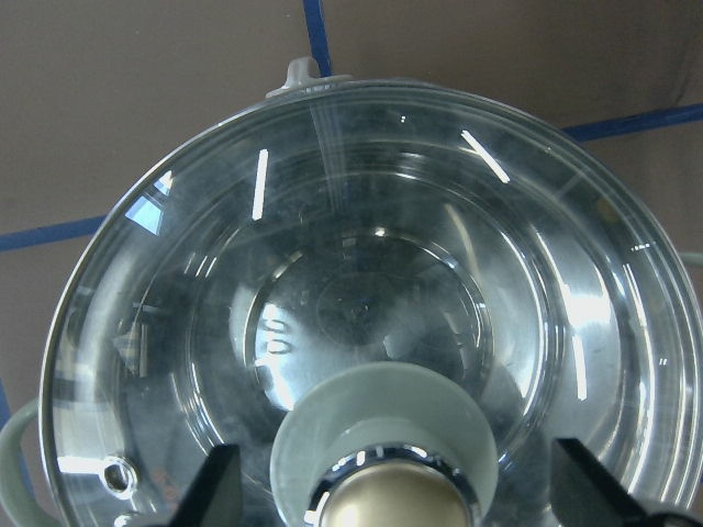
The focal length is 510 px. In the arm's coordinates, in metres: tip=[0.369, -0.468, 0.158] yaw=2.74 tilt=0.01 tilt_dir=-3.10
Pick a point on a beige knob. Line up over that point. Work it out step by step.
Beige knob: at (393, 493)
Going straight down, the gripper lands at: (392, 450)
Gap right in the picture ≈ -0.002 m
Gap up in the picture ≈ 0.006 m (measured in the arm's xy plane; from this camera angle, the point appears below the landing spot)
Picture right, in the arm's axes = (cos(yaw), sin(yaw)) = (cos(2.74), sin(2.74)) = (-0.920, 0.391)
Picture up, in the arm's axes = (-sin(yaw), cos(yaw)) = (-0.391, -0.920)
Move = gap right · picture right + gap up · picture up = -0.002 · (-0.920, 0.391) + 0.006 · (-0.391, -0.920) = (-0.001, -0.006) m
Goal = tip + move = (0.369, -0.468) + (-0.001, -0.006) = (0.368, -0.474) m
Distance to move = √((-0.001)² + (-0.006)²) = 0.006 m
Already lined up (within 0.02 m)? 0.006 < 0.02, so yes
